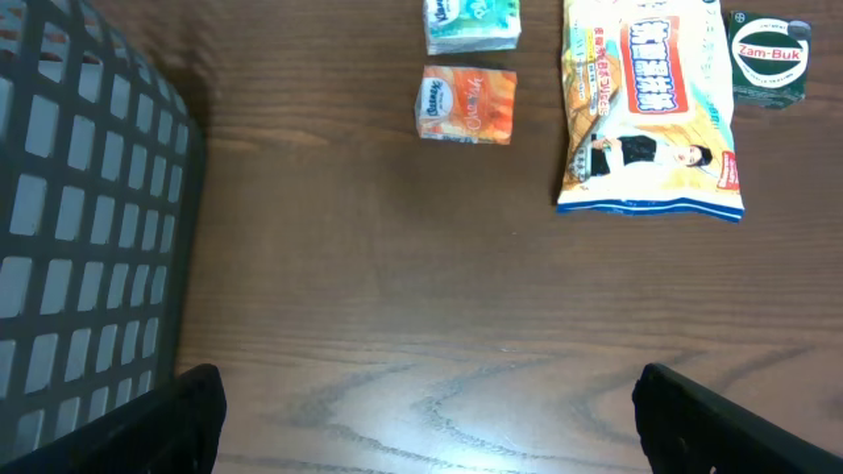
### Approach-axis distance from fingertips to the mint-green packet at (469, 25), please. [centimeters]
29.7 centimeters or so.

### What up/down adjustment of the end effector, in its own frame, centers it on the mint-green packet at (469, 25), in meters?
It's 0.074 meters up.

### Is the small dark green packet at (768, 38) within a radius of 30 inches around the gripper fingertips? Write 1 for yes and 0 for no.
1

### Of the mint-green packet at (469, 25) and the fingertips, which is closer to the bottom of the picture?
The fingertips are nearer the bottom of the picture than the mint-green packet at (469, 25).

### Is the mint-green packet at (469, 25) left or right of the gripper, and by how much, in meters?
0.034 meters right or so.

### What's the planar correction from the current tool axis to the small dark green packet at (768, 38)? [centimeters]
It's 26.1 centimeters right and 6.6 centimeters up.

